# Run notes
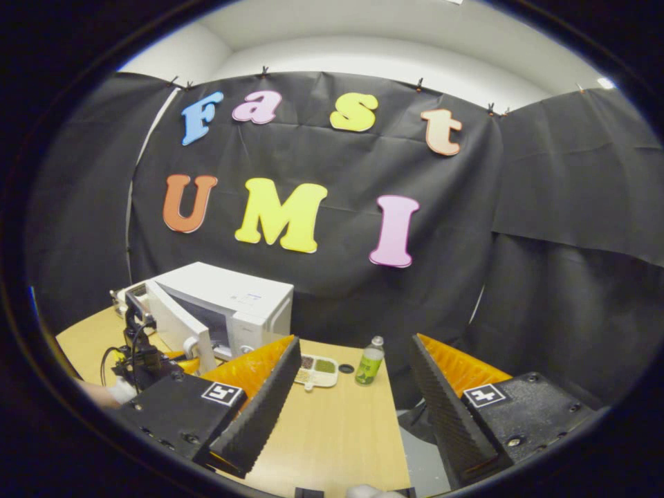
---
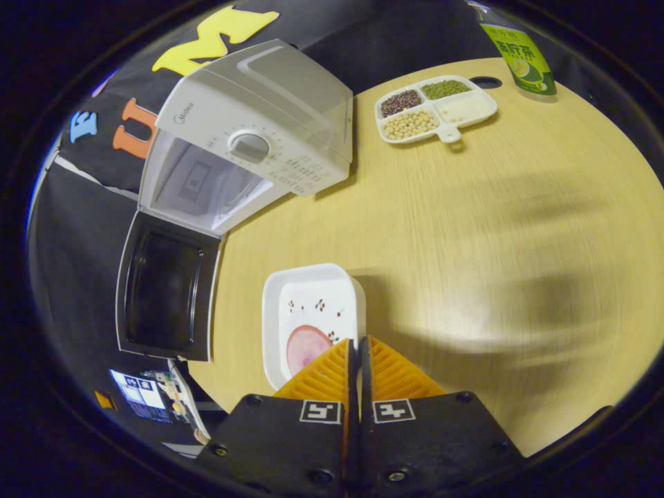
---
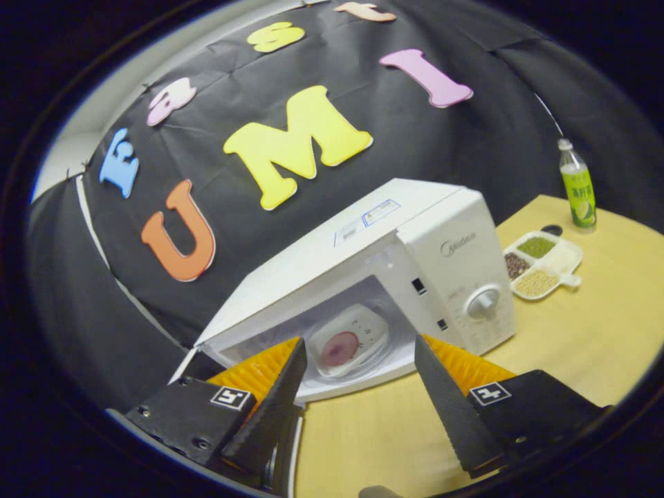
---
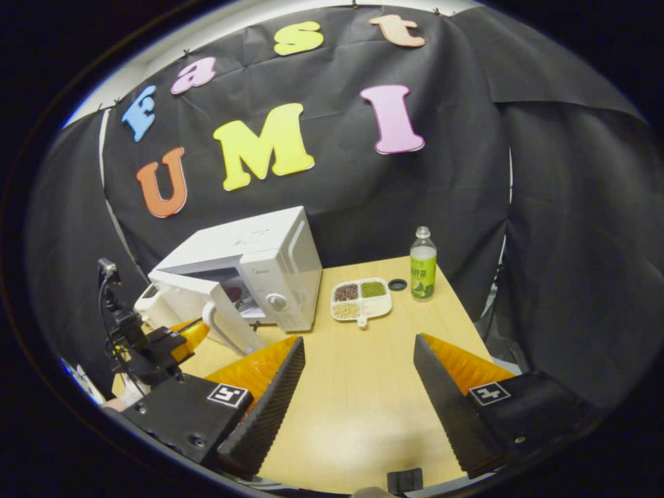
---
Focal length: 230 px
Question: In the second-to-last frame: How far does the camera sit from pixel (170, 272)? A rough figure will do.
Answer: 26in

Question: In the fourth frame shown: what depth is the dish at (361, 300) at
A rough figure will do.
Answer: 22in

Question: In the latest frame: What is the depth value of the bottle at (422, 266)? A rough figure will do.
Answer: 18in

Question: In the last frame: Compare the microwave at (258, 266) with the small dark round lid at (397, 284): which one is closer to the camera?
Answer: The microwave

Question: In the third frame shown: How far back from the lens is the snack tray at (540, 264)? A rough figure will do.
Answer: 10in

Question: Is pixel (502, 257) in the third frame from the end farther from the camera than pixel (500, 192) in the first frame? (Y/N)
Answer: N

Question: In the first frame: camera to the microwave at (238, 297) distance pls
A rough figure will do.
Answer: 23in

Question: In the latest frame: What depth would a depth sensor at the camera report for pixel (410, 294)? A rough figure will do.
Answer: 22in

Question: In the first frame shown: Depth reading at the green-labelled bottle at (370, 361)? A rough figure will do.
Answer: 21in

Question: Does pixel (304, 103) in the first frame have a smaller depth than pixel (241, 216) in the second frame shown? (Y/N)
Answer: N

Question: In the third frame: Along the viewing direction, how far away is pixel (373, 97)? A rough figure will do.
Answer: 19in

